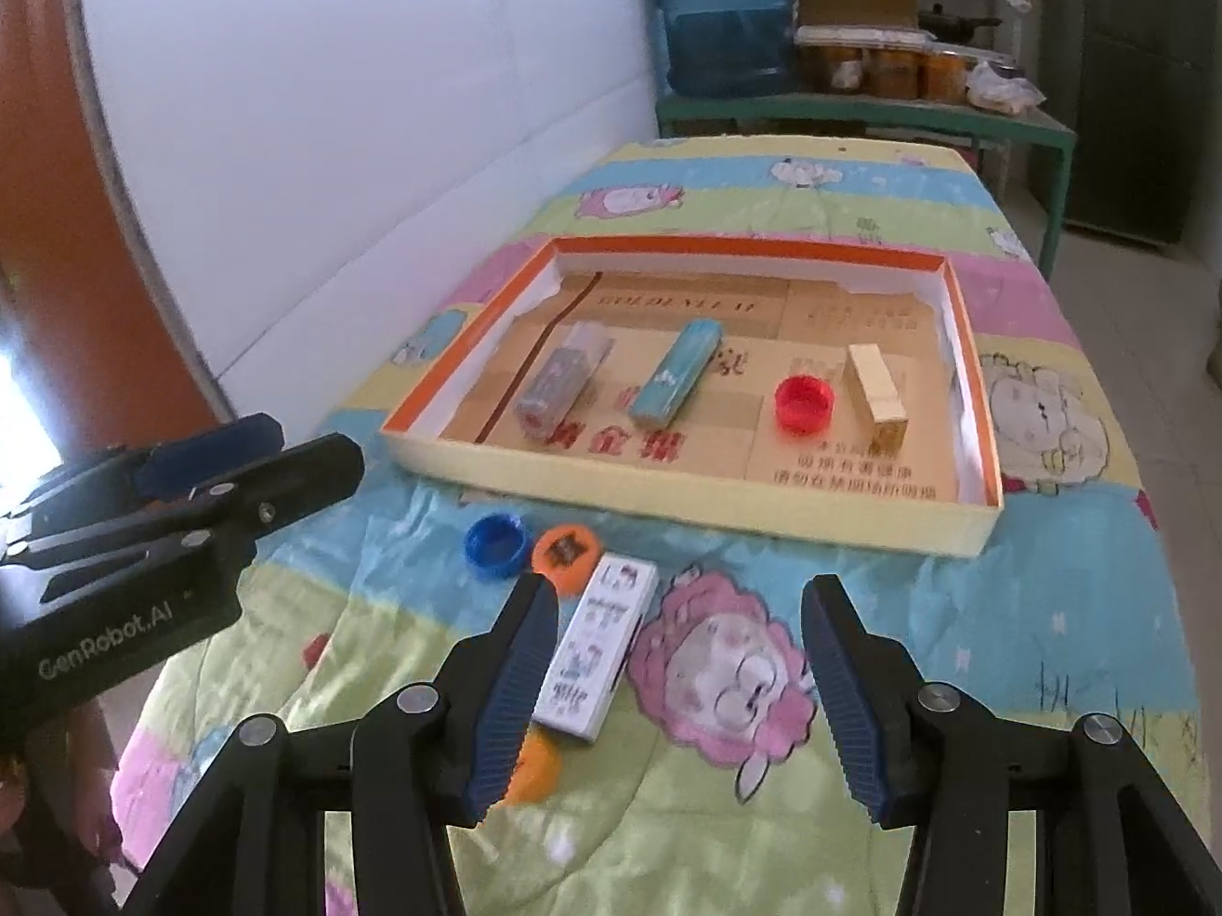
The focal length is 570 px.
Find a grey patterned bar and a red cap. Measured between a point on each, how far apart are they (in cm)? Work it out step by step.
Grey patterned bar: at (558, 383), depth ≈ 30.2 cm
Red cap: at (803, 403), depth ≈ 29.5 cm
Gap across the image ≈ 13.0 cm
Depth gap = 30.2 - 29.5 = 0.7 cm
Straight-line distance = sqrt(gap across the image^2 + depth gap^2) = sqrt(13.0^2 + 0.7^2) = 13.0 cm
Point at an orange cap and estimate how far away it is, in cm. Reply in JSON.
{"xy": [563, 552], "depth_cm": 23.5}
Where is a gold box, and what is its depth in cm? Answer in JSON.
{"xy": [875, 397], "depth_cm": 27.3}
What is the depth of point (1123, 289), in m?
1.353
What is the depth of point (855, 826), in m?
0.152
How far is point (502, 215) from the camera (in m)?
0.537
